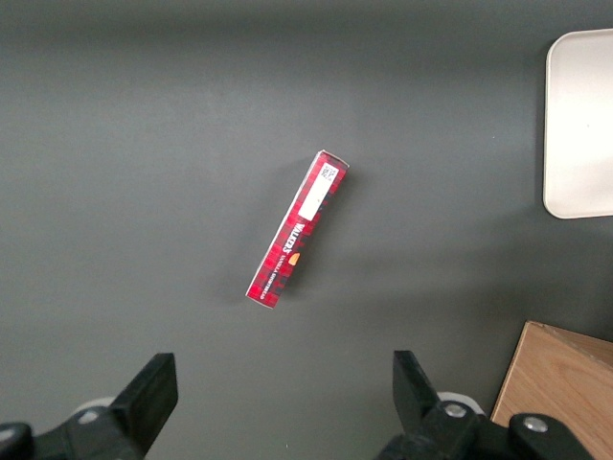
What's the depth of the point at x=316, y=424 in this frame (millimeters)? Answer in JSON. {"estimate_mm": 617}
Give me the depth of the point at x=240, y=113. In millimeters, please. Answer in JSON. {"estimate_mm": 539}
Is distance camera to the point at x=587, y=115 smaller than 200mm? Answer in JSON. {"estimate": false}
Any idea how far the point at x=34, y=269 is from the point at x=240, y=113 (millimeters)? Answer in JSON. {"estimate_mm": 399}
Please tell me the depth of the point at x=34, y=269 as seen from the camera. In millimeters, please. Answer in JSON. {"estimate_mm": 570}
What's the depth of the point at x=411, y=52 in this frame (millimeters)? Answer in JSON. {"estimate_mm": 528}
